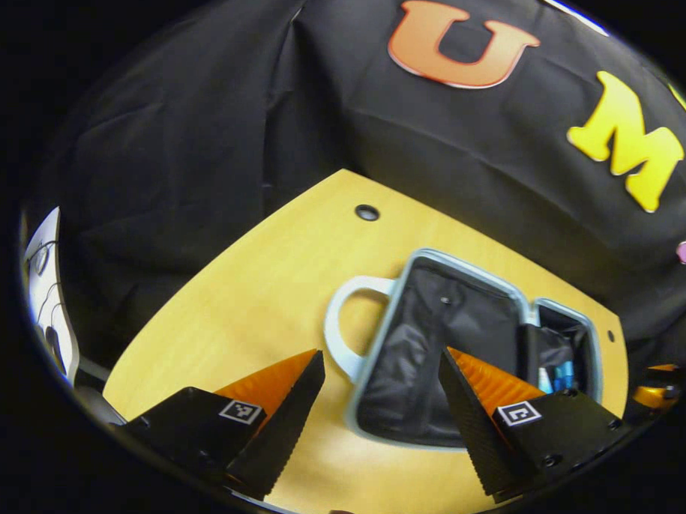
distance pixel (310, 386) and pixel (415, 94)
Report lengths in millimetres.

~559 mm

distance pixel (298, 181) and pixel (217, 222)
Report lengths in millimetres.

~253 mm

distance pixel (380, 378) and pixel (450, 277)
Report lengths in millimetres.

~211 mm

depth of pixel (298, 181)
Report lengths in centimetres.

~62.1 cm

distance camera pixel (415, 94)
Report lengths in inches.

~14.6 in

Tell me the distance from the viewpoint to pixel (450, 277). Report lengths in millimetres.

~346 mm

